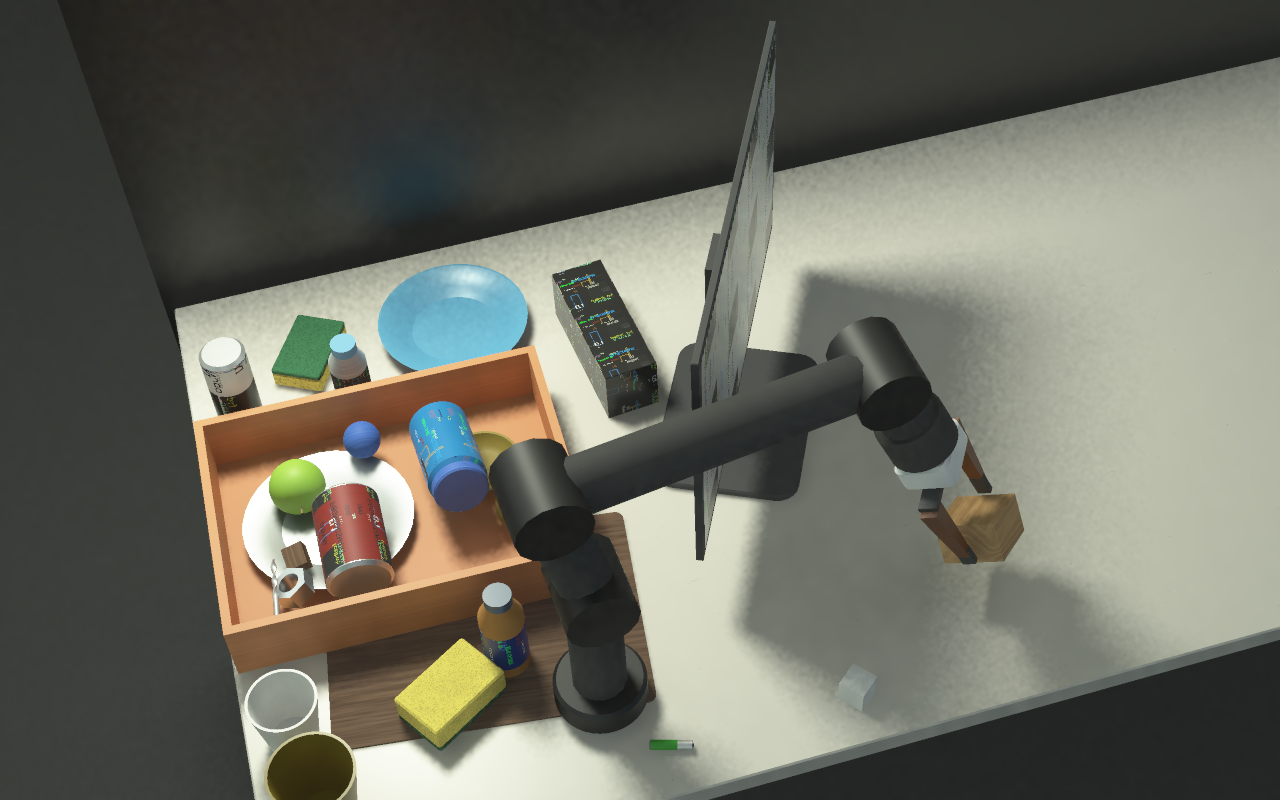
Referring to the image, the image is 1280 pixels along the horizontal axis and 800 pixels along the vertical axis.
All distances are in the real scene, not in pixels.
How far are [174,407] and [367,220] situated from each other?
3.605 feet

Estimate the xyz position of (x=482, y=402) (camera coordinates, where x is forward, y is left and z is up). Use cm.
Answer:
(217.6, 18.8, -0.3)

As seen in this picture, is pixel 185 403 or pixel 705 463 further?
pixel 185 403

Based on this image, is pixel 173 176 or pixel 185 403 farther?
pixel 185 403

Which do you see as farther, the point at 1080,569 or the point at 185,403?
the point at 185,403

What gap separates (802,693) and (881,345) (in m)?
0.405

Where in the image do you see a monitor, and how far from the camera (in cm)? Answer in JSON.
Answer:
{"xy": [735, 321], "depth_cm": 195.9}

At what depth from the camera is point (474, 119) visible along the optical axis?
2215 millimetres

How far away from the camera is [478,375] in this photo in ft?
7.016

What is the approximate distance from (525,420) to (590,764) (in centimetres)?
46.2

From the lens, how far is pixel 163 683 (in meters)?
2.876

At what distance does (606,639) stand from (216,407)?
0.622 meters

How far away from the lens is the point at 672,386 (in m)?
2.179

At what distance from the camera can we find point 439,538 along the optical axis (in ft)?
6.737

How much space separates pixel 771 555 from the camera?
2.027 metres

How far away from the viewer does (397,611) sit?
1.944 metres

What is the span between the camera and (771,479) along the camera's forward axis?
2.083 metres

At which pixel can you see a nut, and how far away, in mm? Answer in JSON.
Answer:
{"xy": [294, 587], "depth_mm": 1964}

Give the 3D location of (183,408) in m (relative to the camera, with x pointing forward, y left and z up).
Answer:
(3.242, 0.810, -0.015)
